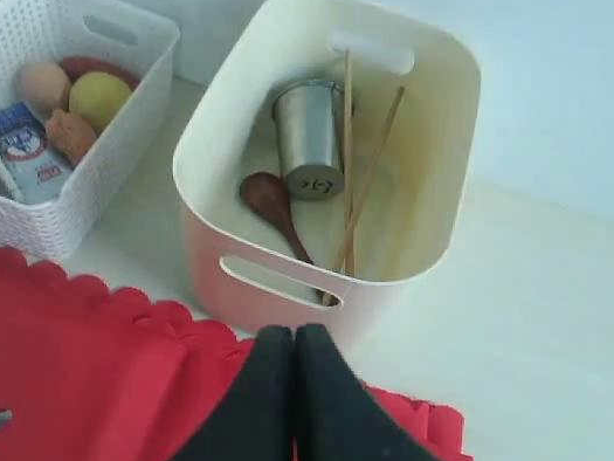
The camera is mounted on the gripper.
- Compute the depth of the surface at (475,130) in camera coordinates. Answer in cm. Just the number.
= 39
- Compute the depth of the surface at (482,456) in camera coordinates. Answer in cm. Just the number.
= 43
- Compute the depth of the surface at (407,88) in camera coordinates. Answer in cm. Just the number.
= 50
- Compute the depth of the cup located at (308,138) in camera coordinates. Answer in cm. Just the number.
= 48
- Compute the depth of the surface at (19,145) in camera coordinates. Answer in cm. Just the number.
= 44
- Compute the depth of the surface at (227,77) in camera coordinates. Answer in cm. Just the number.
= 40
